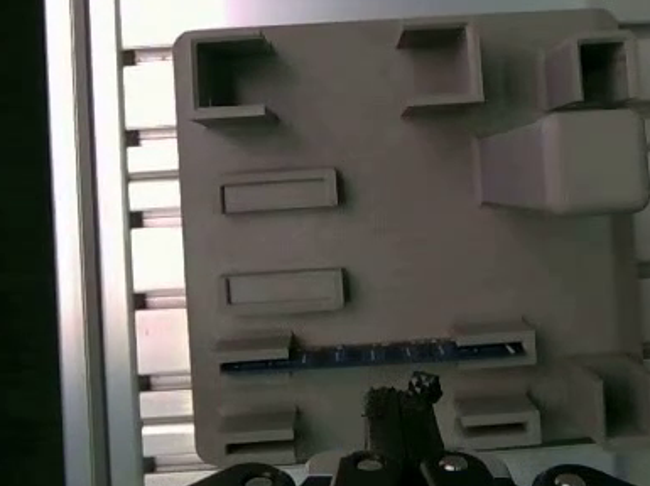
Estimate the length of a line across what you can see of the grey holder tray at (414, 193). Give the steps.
Physical size ≈ 21.5 cm
Edge pixels: (186, 251), (631, 227)
Size in pixels = √((631 - 186)² + (251 - 227)²) = 446 px
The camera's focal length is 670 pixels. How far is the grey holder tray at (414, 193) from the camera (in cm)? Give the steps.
Depth = focal length · physical size / size in pixels = 670 · 21.5 / 446 = 32.3 cm
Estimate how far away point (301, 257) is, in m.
0.318
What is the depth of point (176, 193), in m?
0.325
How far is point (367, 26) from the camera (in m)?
0.323
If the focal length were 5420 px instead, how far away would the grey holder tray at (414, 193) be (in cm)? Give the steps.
Depth = focal length · physical size / size in pixels = 5420 · 21.5 / 446 = 261.3 cm
